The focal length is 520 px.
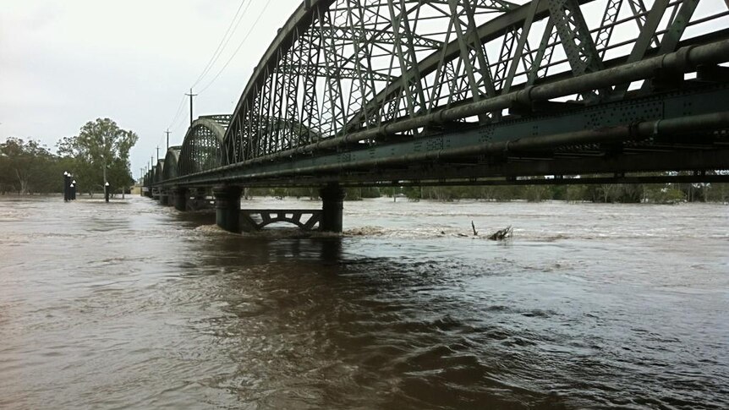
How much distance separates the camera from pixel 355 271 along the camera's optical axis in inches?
733

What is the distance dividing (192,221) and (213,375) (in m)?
44.8

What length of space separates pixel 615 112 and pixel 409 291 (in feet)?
29.1

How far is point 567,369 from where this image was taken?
26.2 feet

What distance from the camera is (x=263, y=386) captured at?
7059 mm

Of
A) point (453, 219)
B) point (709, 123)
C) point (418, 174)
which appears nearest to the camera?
point (709, 123)

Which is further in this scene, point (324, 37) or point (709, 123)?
point (324, 37)

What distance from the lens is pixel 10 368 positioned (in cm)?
760

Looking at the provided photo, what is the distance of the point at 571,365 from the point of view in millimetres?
8203

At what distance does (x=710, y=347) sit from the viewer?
9297mm

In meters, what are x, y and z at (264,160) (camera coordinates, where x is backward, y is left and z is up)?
(-25.72, 4.97, 2.22)

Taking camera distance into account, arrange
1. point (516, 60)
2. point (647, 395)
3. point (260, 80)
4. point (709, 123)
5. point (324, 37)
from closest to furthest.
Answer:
point (709, 123)
point (647, 395)
point (516, 60)
point (324, 37)
point (260, 80)

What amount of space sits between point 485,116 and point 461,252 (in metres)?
15.2

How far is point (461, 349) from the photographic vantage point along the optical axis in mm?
9047

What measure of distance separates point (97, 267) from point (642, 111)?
1735 cm

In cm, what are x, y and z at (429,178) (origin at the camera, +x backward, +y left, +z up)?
(-1555, -194, 79)

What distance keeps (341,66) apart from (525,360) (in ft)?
45.8

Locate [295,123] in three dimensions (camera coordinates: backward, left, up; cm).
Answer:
(-2736, 363, 428)

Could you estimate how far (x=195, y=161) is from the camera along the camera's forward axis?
64.2m

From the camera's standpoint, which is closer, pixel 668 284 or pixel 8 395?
pixel 8 395

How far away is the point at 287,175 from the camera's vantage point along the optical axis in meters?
25.2

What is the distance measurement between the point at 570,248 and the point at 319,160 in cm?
1569

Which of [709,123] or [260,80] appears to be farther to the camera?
[260,80]
